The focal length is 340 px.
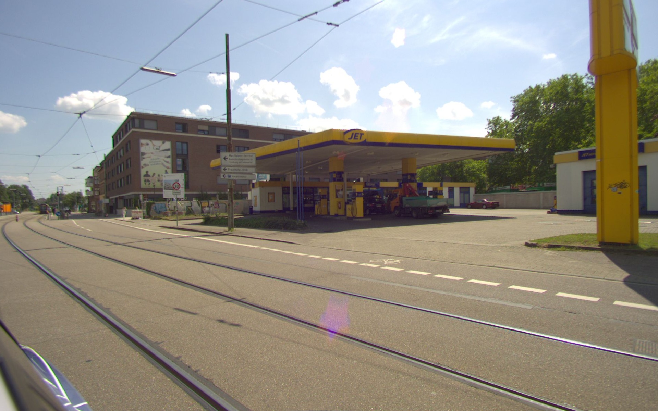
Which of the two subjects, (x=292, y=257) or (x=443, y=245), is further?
(x=443, y=245)

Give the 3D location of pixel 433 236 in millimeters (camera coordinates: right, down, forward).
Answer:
(4520, 1308, 14177)

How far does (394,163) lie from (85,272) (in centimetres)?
2802

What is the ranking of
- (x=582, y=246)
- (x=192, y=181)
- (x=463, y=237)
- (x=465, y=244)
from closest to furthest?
(x=582, y=246), (x=465, y=244), (x=463, y=237), (x=192, y=181)

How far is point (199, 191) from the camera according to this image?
2535 inches

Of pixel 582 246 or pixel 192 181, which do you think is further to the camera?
pixel 192 181

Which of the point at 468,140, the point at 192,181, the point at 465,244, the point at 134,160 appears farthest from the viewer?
the point at 192,181

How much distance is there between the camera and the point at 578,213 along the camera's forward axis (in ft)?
79.1

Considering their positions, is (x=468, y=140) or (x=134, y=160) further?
(x=134, y=160)

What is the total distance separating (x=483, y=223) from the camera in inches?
753

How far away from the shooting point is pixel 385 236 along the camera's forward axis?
48.2 feet

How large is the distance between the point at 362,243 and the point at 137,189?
56857 millimetres

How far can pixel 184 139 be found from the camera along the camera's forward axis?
207 feet

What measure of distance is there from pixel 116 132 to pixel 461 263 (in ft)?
264

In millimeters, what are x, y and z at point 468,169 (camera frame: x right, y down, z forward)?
(21336, -5056, 50287)

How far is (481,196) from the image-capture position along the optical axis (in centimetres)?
4826

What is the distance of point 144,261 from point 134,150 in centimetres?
5702

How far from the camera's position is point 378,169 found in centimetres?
3827

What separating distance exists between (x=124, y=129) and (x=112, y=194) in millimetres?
20335

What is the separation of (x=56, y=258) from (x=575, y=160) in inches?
1188

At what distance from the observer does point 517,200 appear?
141 ft

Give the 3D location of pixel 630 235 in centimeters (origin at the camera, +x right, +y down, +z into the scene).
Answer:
(788, 78, 880)

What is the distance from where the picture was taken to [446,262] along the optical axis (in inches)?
340
